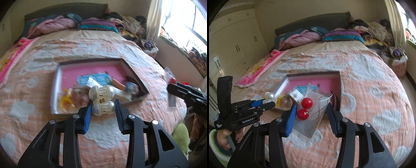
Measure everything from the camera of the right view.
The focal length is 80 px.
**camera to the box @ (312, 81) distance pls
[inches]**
15.8

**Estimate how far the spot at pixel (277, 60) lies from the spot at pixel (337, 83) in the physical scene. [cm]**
85.3

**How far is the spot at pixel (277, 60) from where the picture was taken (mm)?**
918

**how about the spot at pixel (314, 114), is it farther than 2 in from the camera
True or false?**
true

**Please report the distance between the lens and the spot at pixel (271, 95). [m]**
0.194

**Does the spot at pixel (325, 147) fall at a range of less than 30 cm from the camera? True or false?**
true

